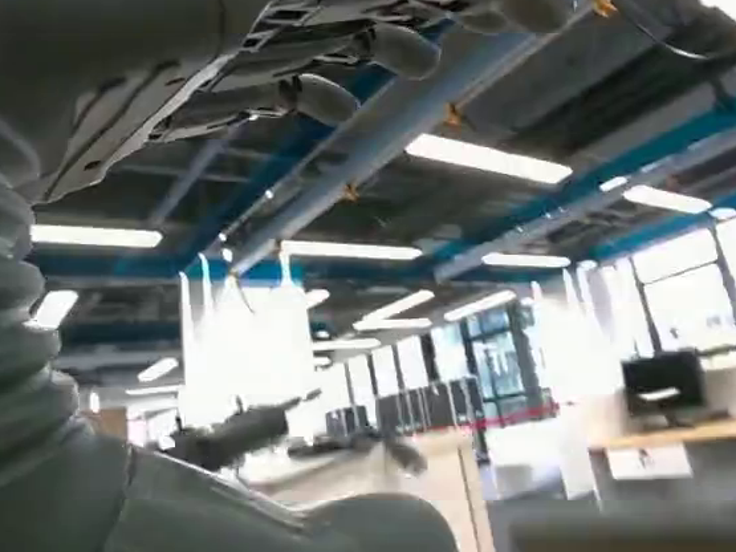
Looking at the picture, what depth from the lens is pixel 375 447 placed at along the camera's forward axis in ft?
1.375

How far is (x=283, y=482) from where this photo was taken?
1.312 feet

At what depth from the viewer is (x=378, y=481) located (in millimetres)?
418

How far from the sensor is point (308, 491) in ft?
1.323

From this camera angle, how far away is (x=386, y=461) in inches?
16.54

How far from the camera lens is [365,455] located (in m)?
0.416
